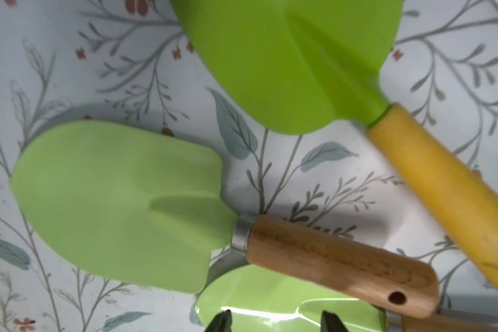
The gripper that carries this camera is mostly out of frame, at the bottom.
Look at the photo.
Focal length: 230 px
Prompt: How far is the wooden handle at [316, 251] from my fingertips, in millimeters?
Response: Close to 32 mm.

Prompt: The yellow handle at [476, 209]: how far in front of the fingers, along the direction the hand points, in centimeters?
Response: 1.7 cm in the pointing direction.

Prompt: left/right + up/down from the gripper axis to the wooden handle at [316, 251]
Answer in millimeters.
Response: Move the gripper 15 mm right and 24 mm up.

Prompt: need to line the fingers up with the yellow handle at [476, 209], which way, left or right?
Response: Right, that's it.

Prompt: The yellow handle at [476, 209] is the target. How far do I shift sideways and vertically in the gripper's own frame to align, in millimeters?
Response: The alignment correction needed for the yellow handle at [476, 209] in the tool frame is 78 mm right and 42 mm up.

